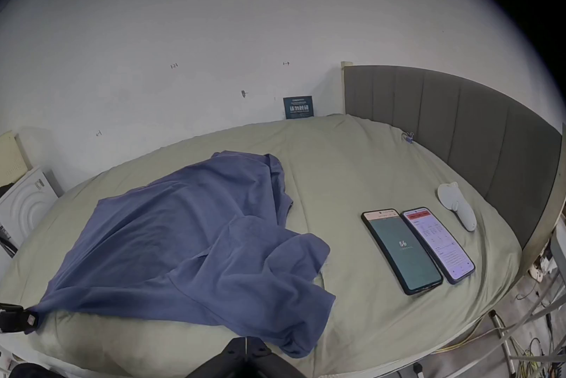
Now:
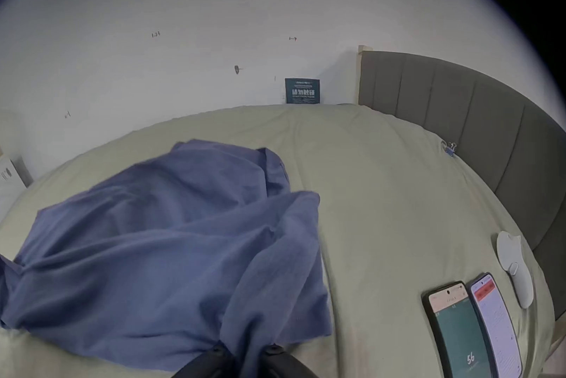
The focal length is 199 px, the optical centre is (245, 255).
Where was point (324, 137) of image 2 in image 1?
[309, 143]
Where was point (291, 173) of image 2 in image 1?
[285, 168]
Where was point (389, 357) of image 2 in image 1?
[340, 238]
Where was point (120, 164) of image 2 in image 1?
[165, 170]
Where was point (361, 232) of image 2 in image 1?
[324, 190]
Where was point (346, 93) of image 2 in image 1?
[335, 104]
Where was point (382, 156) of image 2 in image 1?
[349, 151]
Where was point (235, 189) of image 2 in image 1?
[254, 175]
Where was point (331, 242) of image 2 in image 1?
[306, 195]
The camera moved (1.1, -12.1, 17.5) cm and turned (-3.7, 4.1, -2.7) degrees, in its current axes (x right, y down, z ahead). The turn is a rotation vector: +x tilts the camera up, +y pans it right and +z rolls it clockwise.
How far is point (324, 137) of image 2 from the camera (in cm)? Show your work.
Match in image 1: (309, 143)
Lens distortion: too large to triangulate
Estimated depth ~ 35.8 cm
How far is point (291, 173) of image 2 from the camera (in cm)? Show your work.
Match in image 1: (285, 168)
Lens distortion: too large to triangulate
Estimated depth ~ 27.8 cm
